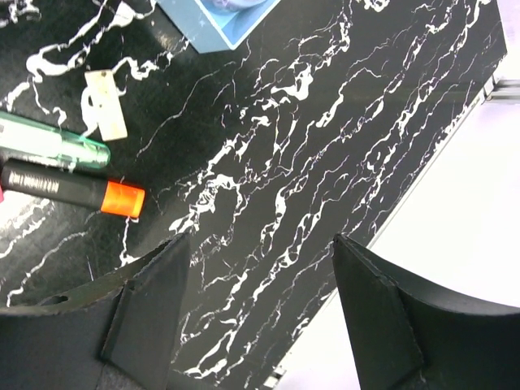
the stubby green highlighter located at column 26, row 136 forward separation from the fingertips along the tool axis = 11 cm
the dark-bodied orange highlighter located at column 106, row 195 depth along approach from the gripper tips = 10 cm
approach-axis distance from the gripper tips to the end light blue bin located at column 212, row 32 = 17 cm
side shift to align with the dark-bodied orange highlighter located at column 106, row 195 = left 13 cm
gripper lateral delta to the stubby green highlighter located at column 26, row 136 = left 18 cm
